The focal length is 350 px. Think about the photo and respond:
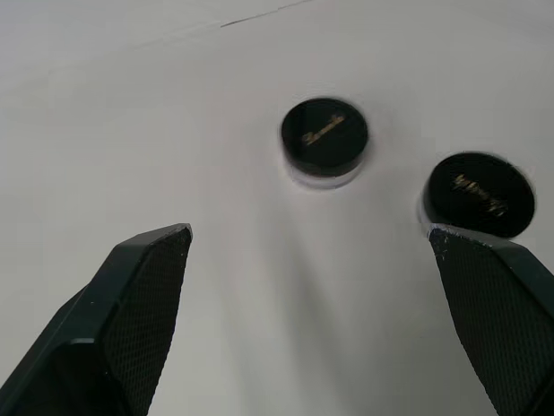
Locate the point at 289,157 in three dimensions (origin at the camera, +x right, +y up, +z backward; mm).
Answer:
(8, 29, -206)

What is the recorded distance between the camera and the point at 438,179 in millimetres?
181

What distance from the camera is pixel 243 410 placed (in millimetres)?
163

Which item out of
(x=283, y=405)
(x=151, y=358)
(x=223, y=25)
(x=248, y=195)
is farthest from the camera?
(x=223, y=25)

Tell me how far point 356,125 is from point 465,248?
136 millimetres

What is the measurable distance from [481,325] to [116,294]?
74 millimetres

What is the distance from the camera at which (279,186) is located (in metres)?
0.220

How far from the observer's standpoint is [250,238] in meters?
0.207

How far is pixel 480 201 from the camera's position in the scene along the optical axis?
6.77 inches

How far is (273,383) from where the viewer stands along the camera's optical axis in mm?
169

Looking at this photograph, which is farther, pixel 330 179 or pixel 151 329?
pixel 330 179

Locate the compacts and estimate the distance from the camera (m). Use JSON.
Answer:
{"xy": [323, 138], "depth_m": 0.203}

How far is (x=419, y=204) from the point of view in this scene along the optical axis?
19.8 centimetres

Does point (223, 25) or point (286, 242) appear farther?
point (223, 25)

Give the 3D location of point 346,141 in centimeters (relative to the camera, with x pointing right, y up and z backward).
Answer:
(4.0, 3.8, -20.1)

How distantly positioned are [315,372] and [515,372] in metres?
0.117

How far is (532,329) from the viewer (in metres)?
0.061

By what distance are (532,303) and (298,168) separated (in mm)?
151
